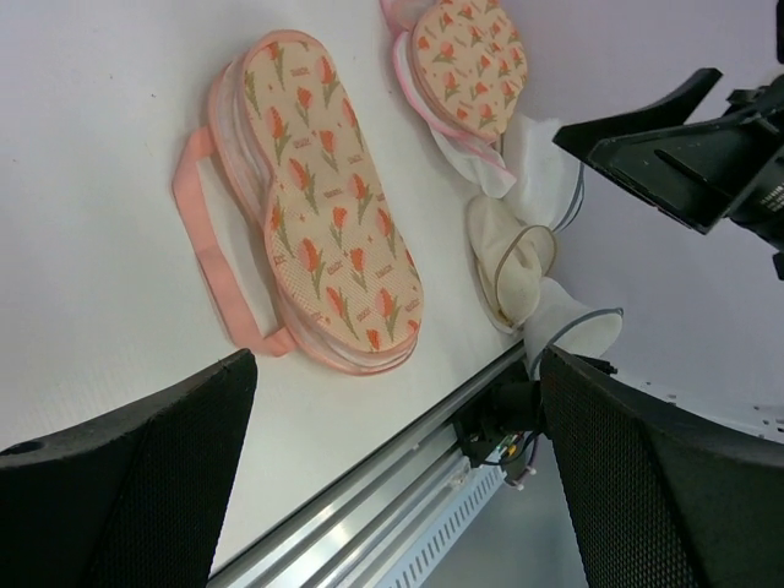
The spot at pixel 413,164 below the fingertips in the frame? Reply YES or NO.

NO

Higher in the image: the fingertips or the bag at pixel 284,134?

The bag at pixel 284,134

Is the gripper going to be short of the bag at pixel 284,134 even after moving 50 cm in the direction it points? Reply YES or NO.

NO

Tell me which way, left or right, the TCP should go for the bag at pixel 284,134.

Left

